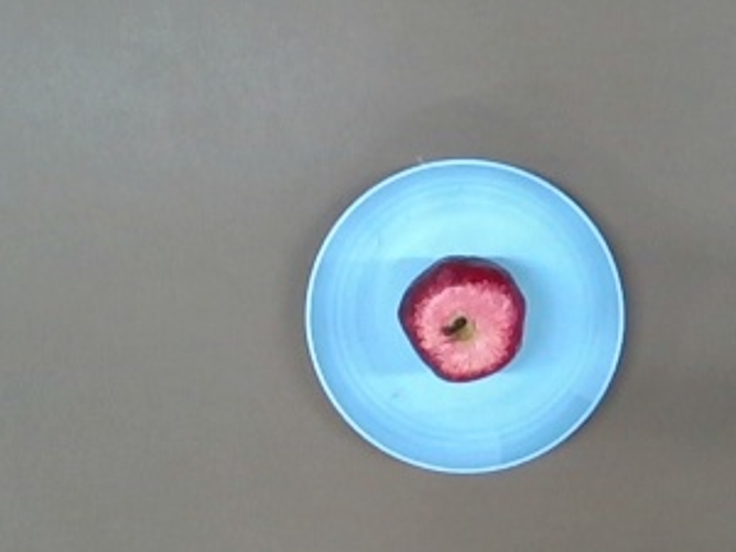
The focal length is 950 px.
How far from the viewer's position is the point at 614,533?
0.622 meters

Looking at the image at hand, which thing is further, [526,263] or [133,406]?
[133,406]

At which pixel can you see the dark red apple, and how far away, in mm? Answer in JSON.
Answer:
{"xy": [462, 317], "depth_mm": 529}

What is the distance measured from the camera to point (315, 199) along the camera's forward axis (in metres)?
0.618

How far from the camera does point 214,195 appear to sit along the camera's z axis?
2.052ft

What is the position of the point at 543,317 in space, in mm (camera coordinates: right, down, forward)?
(113, 27, 600)

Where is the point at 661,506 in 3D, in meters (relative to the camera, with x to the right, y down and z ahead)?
(0.196, 0.155, 0.616)

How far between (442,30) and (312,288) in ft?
0.591

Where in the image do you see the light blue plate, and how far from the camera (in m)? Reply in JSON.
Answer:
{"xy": [374, 356], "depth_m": 0.619}

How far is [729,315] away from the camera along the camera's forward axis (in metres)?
0.594

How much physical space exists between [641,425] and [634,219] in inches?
5.37

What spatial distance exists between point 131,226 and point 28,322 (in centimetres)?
9.6

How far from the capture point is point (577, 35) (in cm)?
58.3

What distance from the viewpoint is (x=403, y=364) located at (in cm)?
62.0

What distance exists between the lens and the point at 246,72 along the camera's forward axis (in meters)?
0.613

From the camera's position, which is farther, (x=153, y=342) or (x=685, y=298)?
(x=153, y=342)

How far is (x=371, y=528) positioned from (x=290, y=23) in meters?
0.334

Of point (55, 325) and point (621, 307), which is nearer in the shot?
point (621, 307)

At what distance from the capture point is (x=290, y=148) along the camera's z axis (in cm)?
61.5
